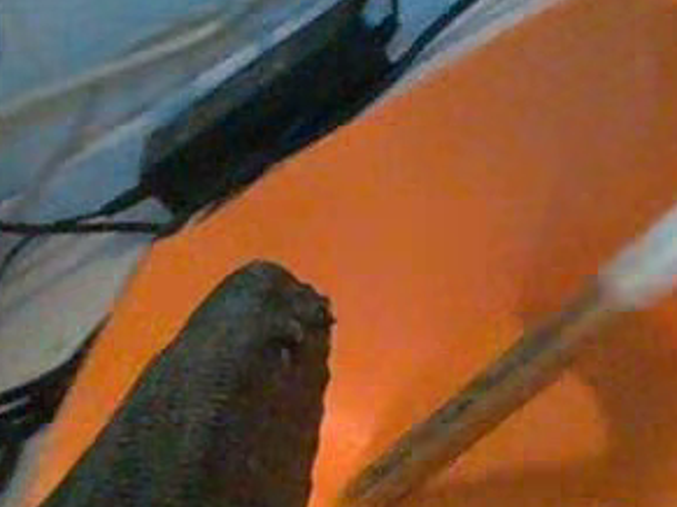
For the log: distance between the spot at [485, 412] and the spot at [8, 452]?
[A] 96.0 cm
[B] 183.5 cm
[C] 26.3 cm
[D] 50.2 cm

C

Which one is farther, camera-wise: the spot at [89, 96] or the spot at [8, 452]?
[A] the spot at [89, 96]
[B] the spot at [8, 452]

A

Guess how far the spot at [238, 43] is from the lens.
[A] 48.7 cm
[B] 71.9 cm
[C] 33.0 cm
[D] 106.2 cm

A

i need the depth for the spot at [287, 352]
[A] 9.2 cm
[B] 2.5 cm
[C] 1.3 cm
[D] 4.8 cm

A

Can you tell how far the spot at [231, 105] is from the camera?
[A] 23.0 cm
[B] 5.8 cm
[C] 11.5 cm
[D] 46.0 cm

D

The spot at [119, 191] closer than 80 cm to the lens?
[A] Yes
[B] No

A

